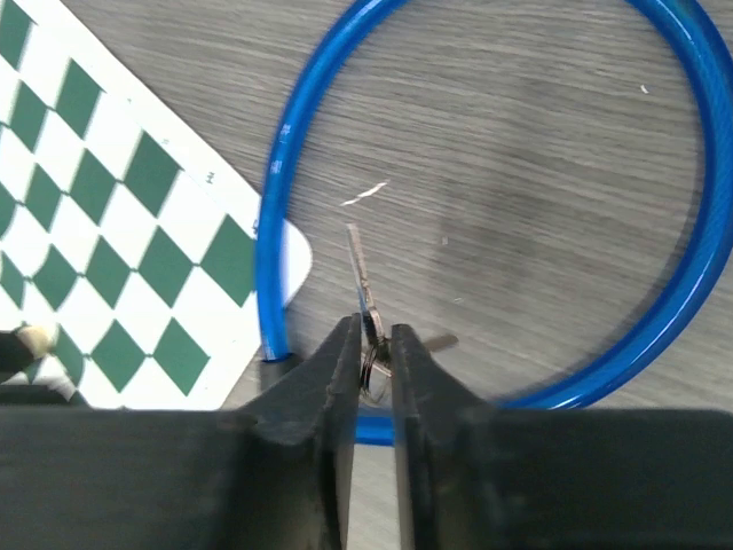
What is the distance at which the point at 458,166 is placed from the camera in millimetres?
198

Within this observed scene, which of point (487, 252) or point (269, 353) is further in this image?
point (269, 353)

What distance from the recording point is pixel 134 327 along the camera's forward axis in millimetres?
305

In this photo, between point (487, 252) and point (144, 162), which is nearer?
point (487, 252)

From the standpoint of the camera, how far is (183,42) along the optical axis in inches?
10.10

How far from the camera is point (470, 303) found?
0.204 metres

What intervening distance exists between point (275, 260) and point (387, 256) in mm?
55

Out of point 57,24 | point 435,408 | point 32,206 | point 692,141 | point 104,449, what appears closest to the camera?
point 104,449

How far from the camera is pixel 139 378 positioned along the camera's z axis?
31.0cm

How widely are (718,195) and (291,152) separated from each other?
165mm

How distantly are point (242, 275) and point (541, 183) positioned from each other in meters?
0.154

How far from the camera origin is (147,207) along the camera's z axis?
285mm

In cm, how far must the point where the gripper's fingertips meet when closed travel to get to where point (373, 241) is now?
7.8

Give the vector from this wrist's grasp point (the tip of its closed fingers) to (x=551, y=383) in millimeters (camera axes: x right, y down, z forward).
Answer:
(71, 25, 43)

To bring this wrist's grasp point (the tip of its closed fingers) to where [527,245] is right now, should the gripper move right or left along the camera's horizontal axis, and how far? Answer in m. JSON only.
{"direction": "right", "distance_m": 0.060}

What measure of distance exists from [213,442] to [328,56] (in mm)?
202

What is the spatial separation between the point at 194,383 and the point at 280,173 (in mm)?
137

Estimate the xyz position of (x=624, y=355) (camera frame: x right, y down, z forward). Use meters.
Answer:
(0.091, 0.028, 0.170)

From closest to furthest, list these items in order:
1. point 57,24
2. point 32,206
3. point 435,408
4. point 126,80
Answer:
point 435,408 < point 126,80 < point 57,24 < point 32,206

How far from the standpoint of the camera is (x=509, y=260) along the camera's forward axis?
0.194m

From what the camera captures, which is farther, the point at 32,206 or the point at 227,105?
the point at 32,206

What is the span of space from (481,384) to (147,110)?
8.93 inches

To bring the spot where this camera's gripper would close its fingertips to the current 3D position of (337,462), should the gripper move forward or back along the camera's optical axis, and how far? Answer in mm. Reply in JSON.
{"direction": "back", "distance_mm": 68}

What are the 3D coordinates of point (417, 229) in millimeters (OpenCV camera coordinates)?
(22, -19, 211)

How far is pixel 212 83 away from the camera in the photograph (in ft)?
0.826

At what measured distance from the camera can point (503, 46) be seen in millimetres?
184

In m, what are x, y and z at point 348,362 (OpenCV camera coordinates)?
(-0.004, 0.019, 0.109)
